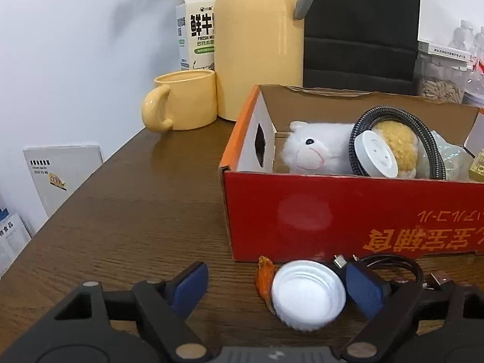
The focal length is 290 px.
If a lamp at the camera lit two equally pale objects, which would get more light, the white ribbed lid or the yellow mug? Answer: the white ribbed lid
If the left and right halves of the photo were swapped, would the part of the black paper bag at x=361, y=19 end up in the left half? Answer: yes
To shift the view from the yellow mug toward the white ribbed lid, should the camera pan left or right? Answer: right
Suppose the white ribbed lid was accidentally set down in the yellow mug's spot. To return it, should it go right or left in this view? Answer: right
